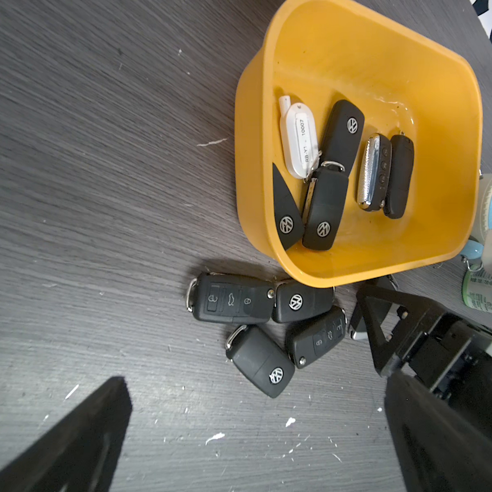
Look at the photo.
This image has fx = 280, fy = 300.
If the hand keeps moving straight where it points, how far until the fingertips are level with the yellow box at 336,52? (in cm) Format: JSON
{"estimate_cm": 18.2}
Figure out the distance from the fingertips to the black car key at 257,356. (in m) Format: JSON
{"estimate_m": 0.125}
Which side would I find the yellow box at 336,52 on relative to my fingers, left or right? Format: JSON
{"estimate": "right"}
